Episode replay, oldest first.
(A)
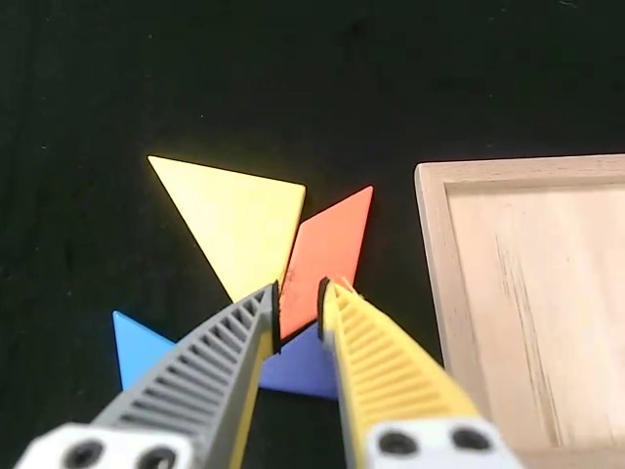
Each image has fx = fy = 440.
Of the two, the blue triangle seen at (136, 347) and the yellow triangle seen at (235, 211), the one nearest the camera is the blue triangle.
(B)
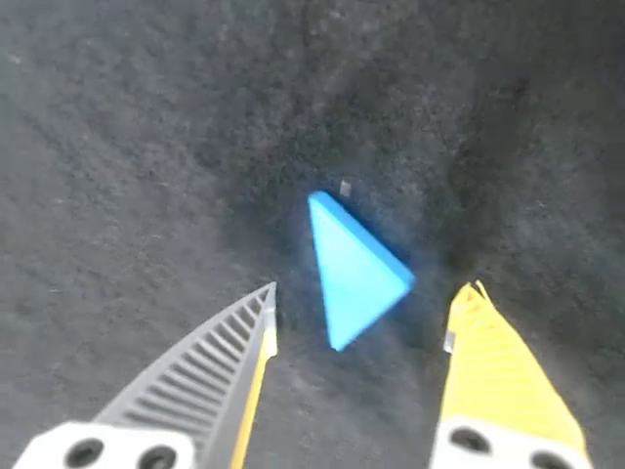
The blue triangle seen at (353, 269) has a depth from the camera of 11.6 centimetres.
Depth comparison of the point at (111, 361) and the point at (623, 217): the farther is the point at (111, 361).
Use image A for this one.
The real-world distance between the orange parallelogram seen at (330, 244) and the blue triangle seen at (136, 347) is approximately 8.1 centimetres.
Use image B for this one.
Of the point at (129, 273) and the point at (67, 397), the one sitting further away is the point at (67, 397).
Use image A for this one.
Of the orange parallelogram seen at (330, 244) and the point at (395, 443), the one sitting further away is the orange parallelogram seen at (330, 244).
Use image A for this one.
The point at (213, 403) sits 8.6 centimetres from the camera.
